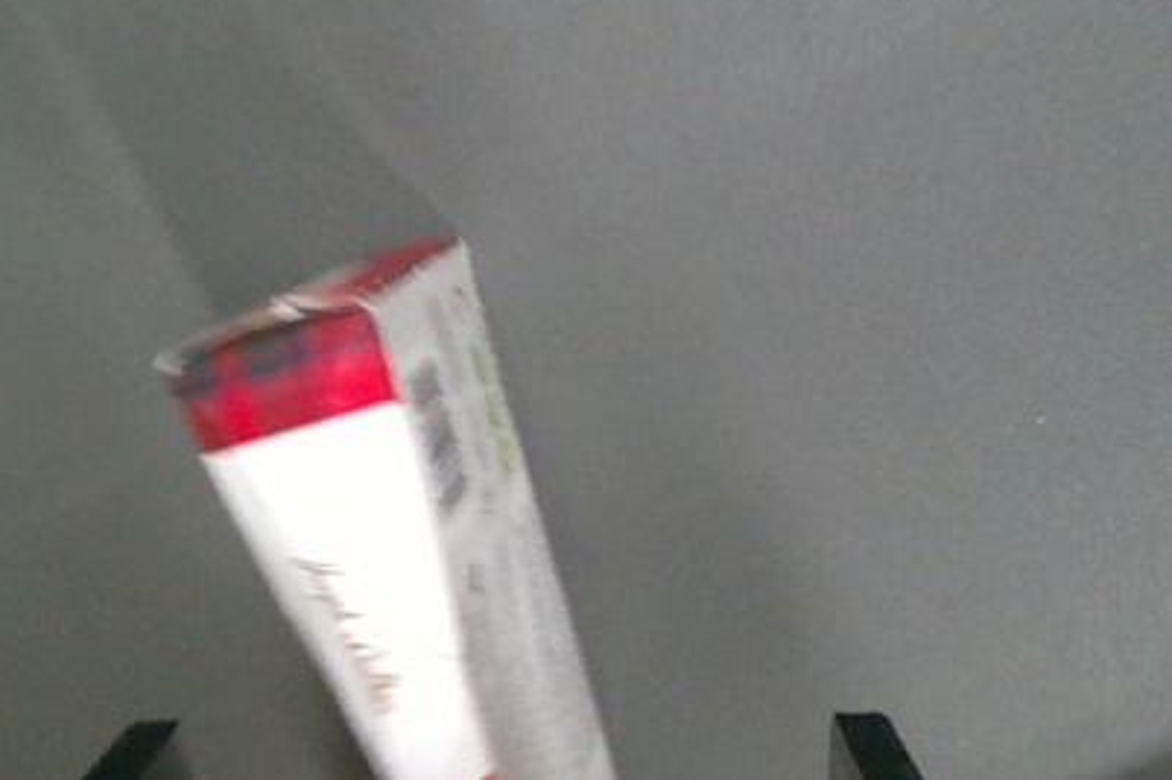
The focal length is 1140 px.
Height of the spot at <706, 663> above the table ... 0.000 metres
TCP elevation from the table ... 0.139 metres
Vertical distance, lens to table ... 0.285 metres
